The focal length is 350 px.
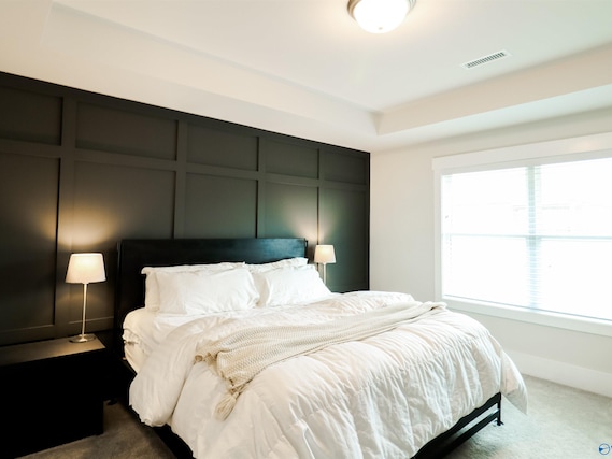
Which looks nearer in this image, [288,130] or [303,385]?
[303,385]

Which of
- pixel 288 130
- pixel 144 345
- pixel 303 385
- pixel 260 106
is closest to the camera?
pixel 303 385

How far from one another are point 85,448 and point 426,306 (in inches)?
98.4

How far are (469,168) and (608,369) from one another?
7.55ft

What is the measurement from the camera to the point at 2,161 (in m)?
2.52

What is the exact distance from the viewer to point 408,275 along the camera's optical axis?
4.69 metres

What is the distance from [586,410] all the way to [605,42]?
2.83 metres

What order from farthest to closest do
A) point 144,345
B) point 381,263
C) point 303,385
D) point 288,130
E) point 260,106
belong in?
point 381,263 > point 288,130 > point 260,106 > point 144,345 > point 303,385

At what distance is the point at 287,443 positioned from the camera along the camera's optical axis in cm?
136

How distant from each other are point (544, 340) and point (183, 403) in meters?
3.52

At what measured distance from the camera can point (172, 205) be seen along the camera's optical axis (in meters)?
3.32

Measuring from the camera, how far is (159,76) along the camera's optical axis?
2657 millimetres

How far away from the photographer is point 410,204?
467 centimetres

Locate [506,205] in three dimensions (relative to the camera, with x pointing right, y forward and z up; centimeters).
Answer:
(217, 388, 26)

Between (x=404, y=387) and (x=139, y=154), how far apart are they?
2.83 metres

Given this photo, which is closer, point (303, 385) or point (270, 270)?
point (303, 385)

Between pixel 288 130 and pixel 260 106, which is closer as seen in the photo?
pixel 260 106

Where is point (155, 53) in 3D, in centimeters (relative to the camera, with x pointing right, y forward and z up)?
(-114, 264, 133)

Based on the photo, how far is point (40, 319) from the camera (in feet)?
8.65

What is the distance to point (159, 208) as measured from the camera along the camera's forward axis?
3.25m

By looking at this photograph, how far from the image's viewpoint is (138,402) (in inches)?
77.6

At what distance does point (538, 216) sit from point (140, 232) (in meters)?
3.88

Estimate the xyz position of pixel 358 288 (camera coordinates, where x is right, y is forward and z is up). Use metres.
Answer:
(0.75, 5.03, -0.84)
